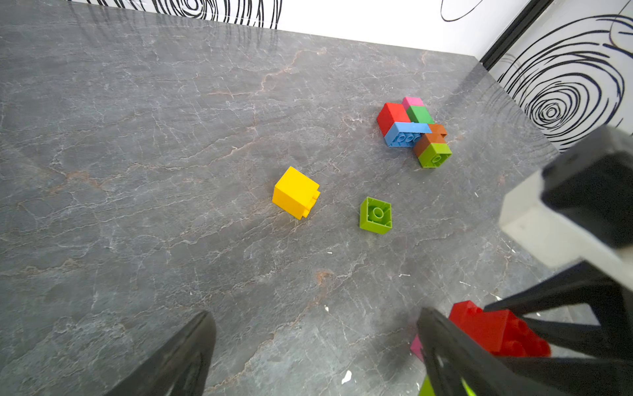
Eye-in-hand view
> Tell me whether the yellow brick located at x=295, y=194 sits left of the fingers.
yes
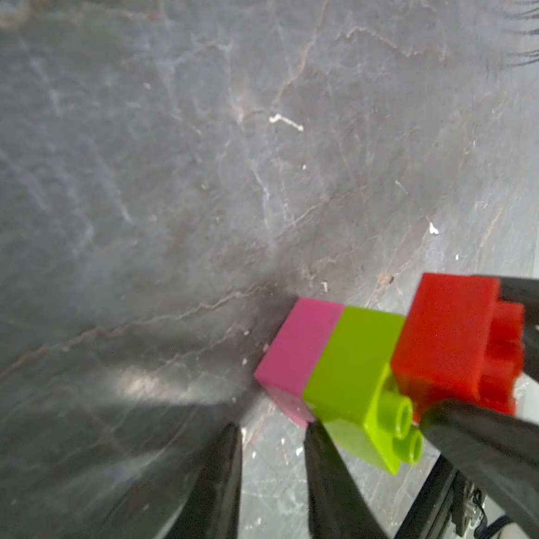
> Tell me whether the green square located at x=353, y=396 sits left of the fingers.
no
